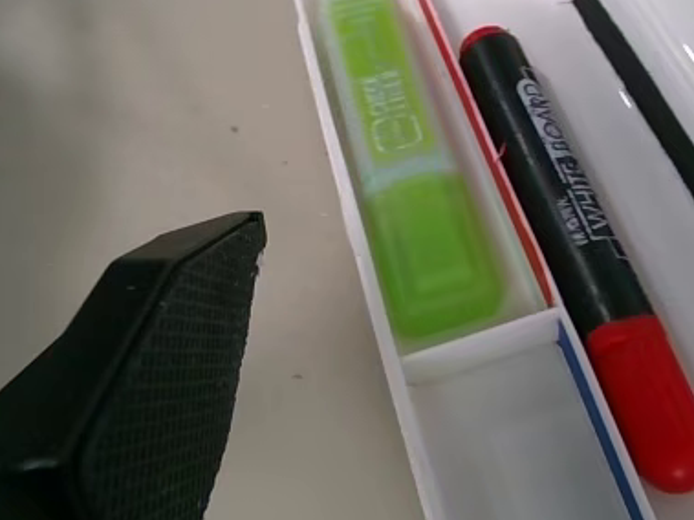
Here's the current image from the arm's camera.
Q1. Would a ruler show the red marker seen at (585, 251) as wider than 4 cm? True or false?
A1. false

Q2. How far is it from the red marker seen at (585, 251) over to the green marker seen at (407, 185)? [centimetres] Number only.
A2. 4.7

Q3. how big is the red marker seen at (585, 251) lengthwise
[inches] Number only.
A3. 5.0

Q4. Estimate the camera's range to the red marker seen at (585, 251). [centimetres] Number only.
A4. 16.7

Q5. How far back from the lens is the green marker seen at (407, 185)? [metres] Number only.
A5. 0.182

